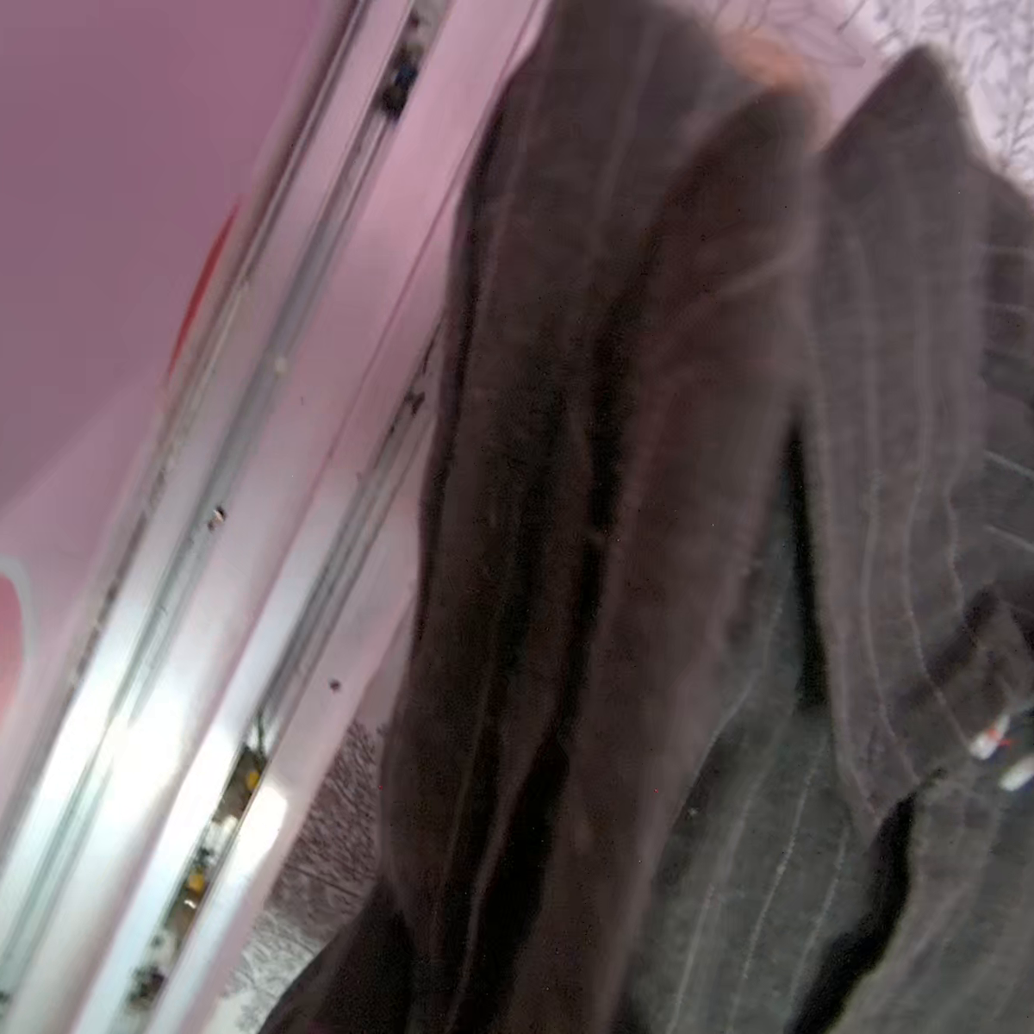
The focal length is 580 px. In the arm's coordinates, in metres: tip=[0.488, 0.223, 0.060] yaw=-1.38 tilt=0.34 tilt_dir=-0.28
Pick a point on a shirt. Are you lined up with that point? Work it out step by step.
Shirt: pixel (926, 536)
Where the gripper would land: (446, 745)
Error right in the image ≈ 0.086 m
Error up in the image ≈ 0.048 m
Image right, in the arm's axes = (cos(yaw), sin(yaw)) = (cos(-1.38), sin(-1.38)) = (0.190, -0.982)
Image up, in the arm's axes = (-sin(yaw), cos(yaw)) = (0.982, 0.190)
Move = error right · image right + error up · image up = 0.086 · (0.190, -0.982) + 0.048 · (0.982, 0.190) = (0.063, -0.075) m
New position = tip + move = (0.488, 0.223) + (0.063, -0.075) = (0.551, 0.148) m
Distance to move = √(0.063² + (-0.075)²) = 0.098 m
Lined up (within 0.02 m)? 0.098 ≥ 0.02, so no
